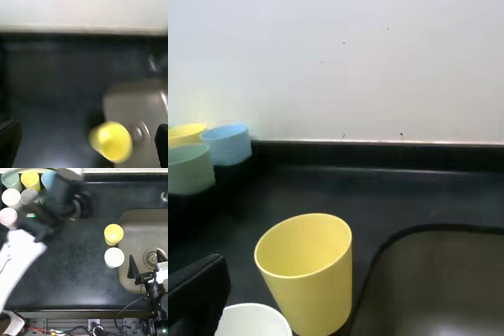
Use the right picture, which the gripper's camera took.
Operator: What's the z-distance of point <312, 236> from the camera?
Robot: approx. 27.9 cm
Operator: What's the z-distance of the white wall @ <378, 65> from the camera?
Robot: approx. 45.5 cm
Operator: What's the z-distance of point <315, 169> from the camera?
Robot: approx. 54.6 cm
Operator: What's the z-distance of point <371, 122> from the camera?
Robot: approx. 49.8 cm
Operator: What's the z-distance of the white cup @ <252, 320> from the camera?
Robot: approx. 27.2 cm
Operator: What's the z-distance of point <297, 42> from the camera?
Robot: approx. 48.4 cm
